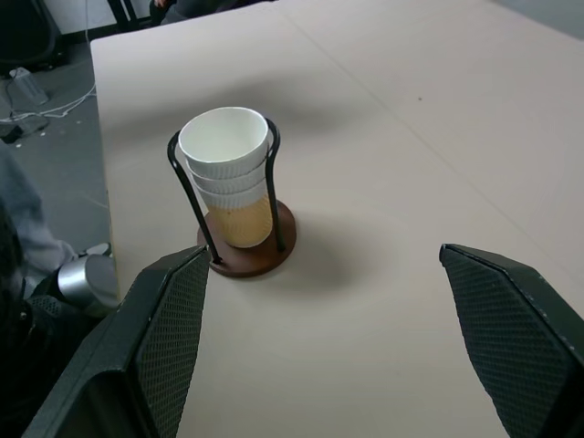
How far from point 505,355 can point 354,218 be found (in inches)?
12.51

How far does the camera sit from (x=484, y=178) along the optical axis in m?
0.419

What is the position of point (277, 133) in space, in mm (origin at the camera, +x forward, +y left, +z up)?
(278, 8, 66)

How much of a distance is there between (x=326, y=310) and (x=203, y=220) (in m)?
0.136

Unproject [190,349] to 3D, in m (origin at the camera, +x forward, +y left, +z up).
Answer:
(0.083, 0.023, -0.030)

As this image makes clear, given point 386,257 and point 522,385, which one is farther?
point 386,257

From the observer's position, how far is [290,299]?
334mm

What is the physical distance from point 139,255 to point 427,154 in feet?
1.181

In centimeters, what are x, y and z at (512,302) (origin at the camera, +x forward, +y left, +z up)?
(7.1, -4.5, -1.7)

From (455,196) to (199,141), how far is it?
11.25 inches

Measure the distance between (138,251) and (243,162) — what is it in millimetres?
195

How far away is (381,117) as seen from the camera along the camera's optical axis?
50.2 cm

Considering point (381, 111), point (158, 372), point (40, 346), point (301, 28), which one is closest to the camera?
point (158, 372)

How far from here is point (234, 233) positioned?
0.335 m

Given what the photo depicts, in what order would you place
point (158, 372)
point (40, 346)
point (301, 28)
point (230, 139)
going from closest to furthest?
point (158, 372) < point (230, 139) < point (40, 346) < point (301, 28)

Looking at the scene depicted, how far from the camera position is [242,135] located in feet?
0.973

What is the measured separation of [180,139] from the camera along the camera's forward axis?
27.5 centimetres

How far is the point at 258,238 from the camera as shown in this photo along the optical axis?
347mm

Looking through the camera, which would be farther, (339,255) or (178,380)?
(339,255)

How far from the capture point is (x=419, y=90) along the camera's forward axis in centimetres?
53.9

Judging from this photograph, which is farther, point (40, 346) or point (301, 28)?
point (301, 28)

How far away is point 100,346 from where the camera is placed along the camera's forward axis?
0.060 metres

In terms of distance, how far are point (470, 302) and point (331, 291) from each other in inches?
9.92
